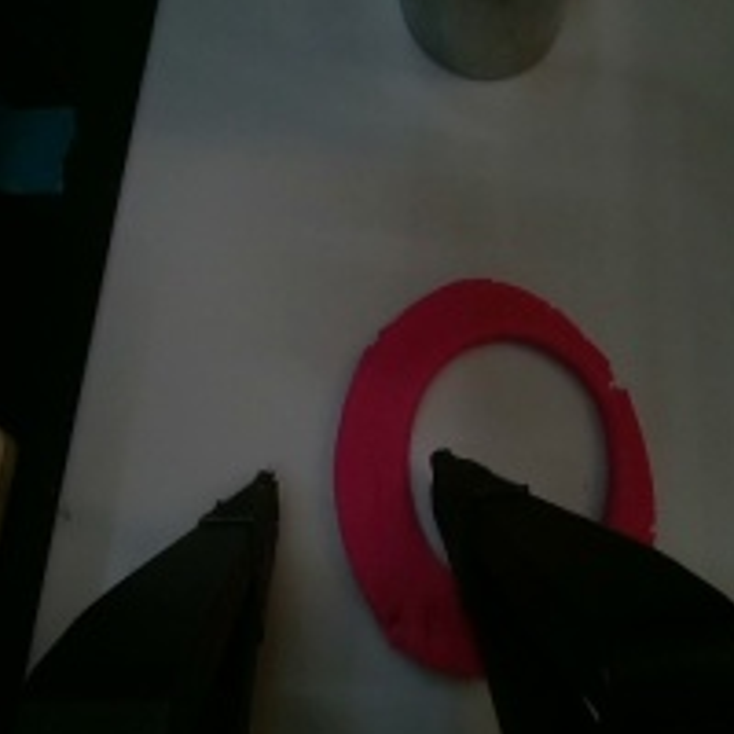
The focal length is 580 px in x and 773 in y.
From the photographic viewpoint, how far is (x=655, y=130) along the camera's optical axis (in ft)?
0.605

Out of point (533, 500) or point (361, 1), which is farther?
point (361, 1)

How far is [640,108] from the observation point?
186mm

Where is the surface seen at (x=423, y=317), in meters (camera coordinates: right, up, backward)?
(0.015, 0.010, -0.157)

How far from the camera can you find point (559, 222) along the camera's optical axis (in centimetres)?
17.4

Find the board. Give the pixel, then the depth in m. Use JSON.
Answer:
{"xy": [280, 192], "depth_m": 0.169}

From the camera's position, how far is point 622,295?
170 mm

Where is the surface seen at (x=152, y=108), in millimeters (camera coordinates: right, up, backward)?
(-65, 58, -173)

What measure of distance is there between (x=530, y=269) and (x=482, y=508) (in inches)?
2.93

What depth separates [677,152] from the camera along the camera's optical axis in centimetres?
18.3

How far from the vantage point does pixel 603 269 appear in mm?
171

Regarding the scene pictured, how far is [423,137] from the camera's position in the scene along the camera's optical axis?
17.7 centimetres

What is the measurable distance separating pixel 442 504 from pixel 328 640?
38mm

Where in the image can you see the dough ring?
(500, 313)

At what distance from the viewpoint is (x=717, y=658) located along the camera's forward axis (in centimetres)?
7.2

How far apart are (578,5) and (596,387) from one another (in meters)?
0.100

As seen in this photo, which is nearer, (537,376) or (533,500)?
(533,500)

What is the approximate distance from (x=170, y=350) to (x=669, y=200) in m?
0.152

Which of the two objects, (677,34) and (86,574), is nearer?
(86,574)
